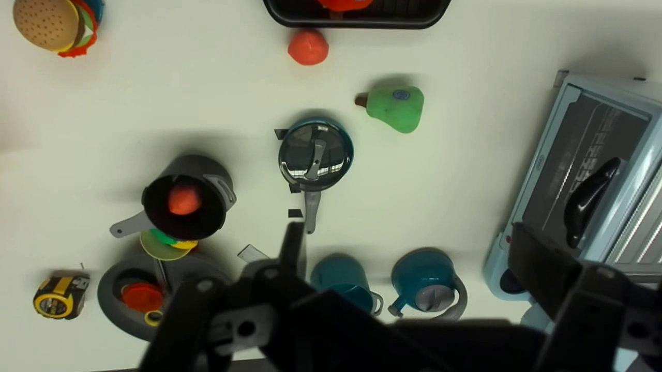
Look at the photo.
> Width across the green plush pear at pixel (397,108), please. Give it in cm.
5.4 cm.
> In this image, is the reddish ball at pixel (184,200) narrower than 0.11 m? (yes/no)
Yes.
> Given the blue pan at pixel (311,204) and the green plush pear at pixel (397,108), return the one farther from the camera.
The blue pan.
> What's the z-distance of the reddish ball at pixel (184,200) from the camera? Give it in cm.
58.1 cm.
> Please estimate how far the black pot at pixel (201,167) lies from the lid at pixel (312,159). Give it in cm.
16.4 cm.
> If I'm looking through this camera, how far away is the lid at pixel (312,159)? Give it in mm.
588 mm.
